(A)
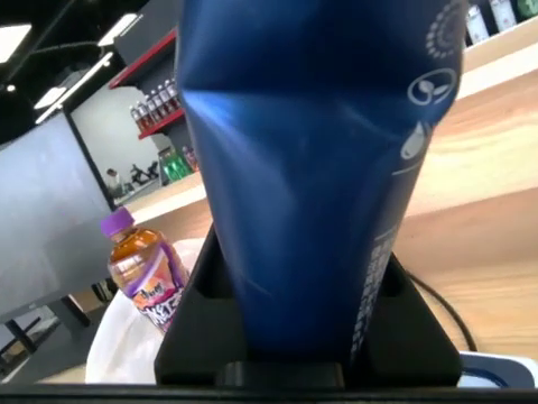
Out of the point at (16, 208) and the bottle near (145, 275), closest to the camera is the bottle near (145, 275).
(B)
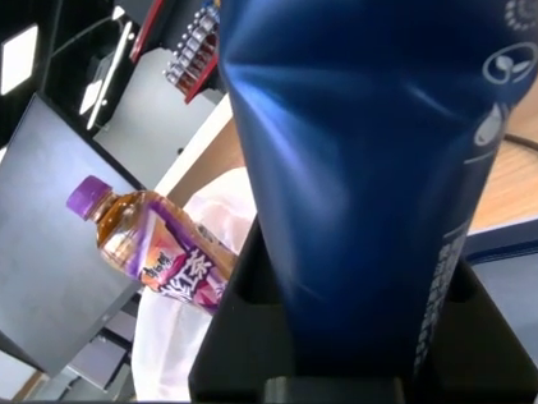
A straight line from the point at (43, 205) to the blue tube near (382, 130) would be 27 in long.
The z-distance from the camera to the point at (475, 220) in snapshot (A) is 17 in.
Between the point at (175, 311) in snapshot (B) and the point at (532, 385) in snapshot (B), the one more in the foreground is the point at (532, 385) in snapshot (B).
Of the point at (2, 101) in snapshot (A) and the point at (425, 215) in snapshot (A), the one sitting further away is the point at (2, 101) in snapshot (A).
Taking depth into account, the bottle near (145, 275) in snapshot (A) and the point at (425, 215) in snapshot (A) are 14 in apart.
